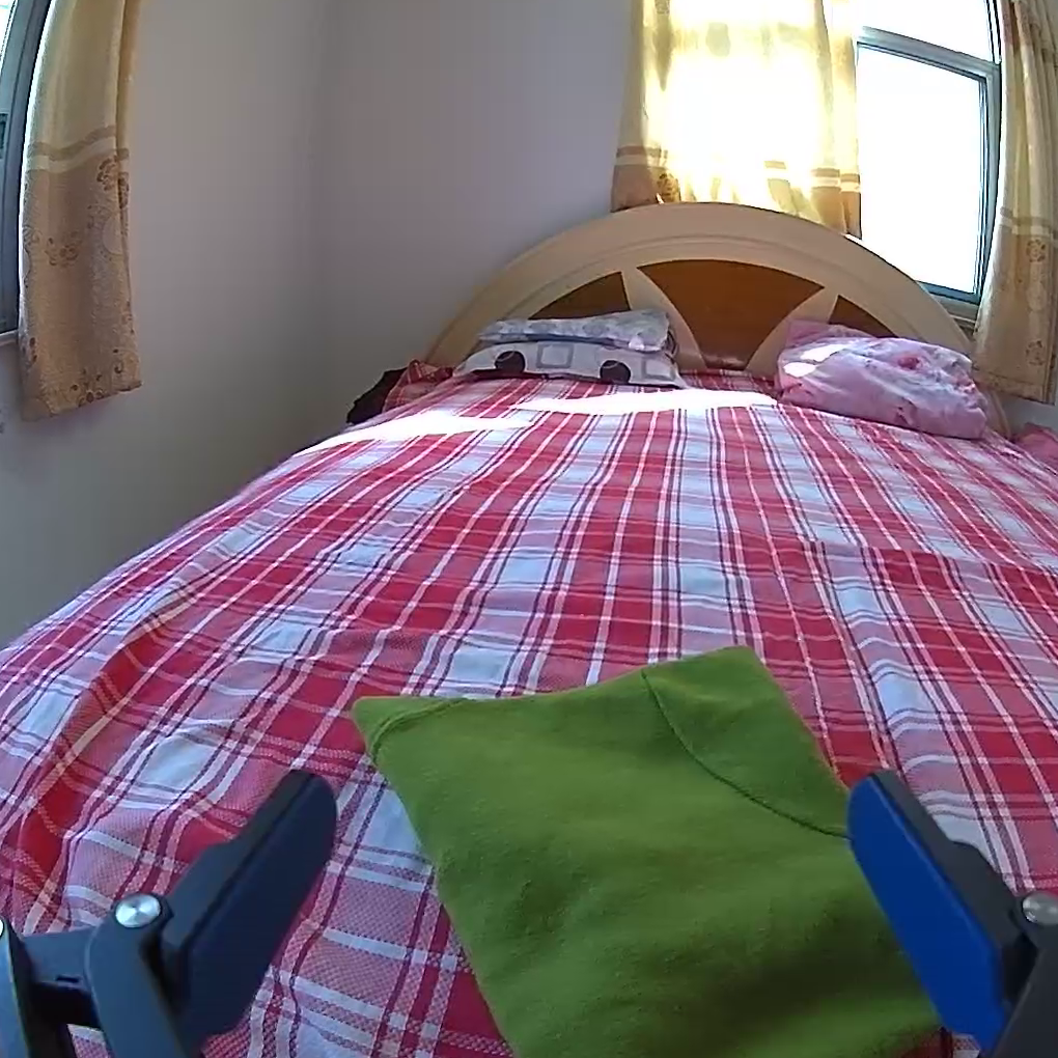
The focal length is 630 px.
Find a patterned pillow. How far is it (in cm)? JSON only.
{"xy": [516, 357], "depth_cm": 155.0}
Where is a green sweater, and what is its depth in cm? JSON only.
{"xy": [689, 966], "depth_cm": 19.8}
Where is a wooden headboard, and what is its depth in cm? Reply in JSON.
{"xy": [735, 273], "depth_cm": 168.1}
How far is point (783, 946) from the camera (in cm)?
20.4
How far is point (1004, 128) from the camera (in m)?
1.26
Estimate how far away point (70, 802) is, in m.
0.27
